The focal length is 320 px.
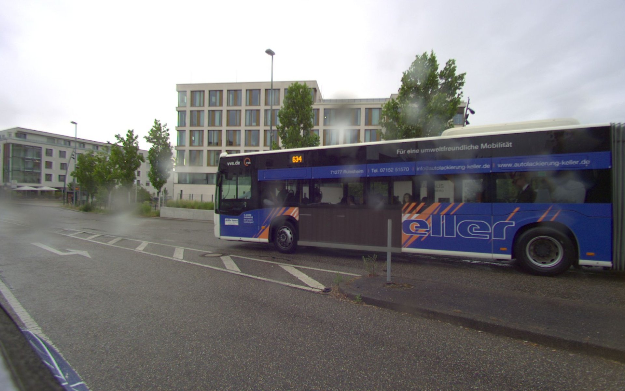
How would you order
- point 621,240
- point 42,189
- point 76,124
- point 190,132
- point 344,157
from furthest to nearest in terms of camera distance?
point 42,189 → point 190,132 → point 76,124 → point 344,157 → point 621,240

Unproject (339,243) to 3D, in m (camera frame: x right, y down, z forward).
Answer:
(0.79, 1.20, 8.09)

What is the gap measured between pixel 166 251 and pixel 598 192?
10162 millimetres

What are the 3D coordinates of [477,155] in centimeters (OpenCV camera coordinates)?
(355, -79, 680)

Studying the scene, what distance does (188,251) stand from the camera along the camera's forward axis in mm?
9471

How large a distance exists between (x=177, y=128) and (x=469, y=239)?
56068mm

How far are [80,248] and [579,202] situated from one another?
42.7 ft

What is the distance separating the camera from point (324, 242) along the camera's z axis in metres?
8.26

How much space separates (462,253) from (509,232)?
0.97 metres

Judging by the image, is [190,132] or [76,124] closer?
[76,124]

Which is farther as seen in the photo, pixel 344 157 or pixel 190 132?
pixel 190 132

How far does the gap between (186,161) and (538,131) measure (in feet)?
180

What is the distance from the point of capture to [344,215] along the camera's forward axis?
7.99 metres

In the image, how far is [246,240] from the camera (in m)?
9.36

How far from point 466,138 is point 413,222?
80.8 inches

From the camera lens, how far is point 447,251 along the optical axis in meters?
6.96

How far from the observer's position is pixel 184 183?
6632 cm

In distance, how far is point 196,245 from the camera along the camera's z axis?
35.4 feet

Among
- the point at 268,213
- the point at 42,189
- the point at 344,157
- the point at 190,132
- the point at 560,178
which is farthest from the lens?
the point at 42,189

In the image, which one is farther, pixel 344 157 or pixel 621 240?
pixel 344 157

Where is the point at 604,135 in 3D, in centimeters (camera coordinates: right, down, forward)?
(536, -103, 586)

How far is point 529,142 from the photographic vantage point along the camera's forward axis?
635 cm

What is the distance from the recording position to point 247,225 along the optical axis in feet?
30.6
